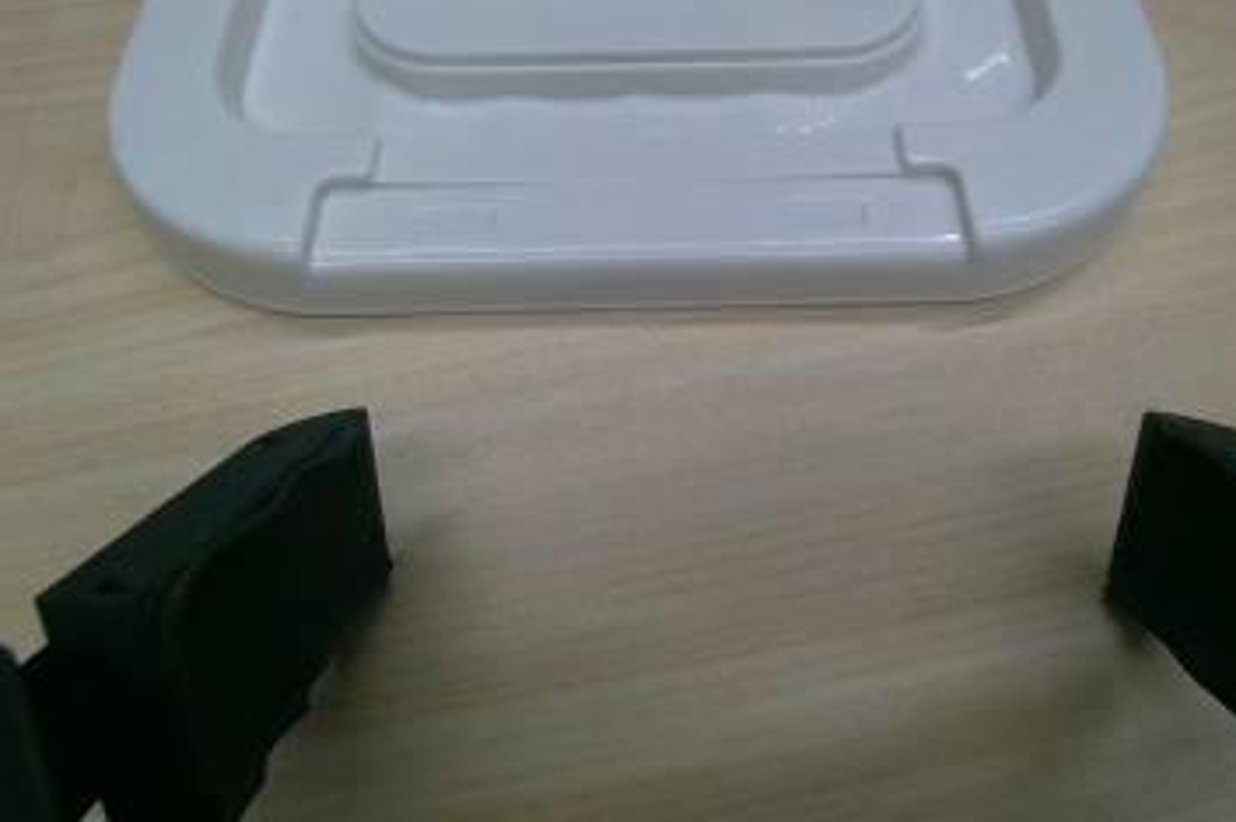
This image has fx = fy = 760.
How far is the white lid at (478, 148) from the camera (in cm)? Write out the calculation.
Physical size ≈ 15.7 cm
Edge pixels: (113, 148), (1157, 148)
Apparent size = 1157 − 113 = 1044 px
Distance = focal length × physical size ÷ apparent size = 760 × 15.7 ÷ 1044 = 11.4 cm
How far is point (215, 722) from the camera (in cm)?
6.1
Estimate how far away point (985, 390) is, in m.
0.111
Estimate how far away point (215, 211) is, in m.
0.109
